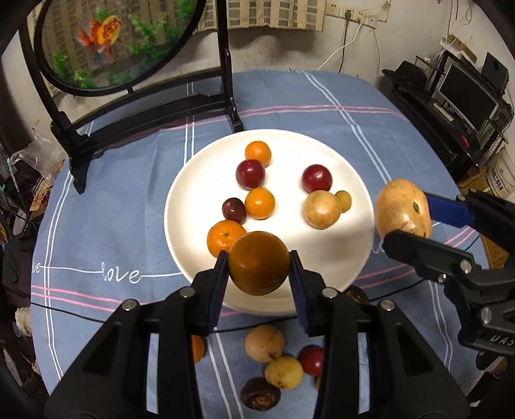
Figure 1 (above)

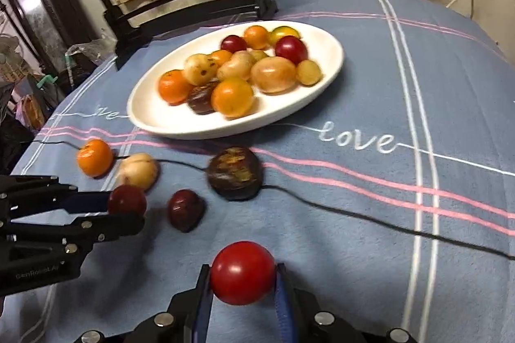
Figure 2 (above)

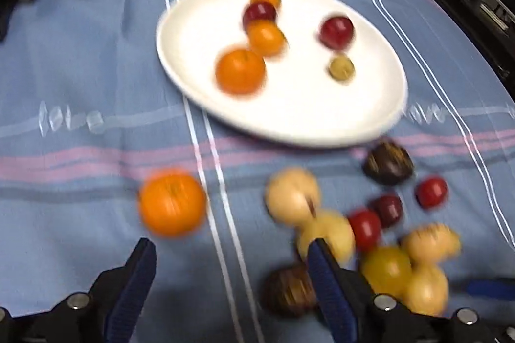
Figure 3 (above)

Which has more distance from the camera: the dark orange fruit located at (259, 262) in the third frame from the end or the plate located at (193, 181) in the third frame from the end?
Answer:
The plate.
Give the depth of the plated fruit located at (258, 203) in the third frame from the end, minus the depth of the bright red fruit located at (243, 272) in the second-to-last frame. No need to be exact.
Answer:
12 cm.
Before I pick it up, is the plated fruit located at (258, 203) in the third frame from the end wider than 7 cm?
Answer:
No.
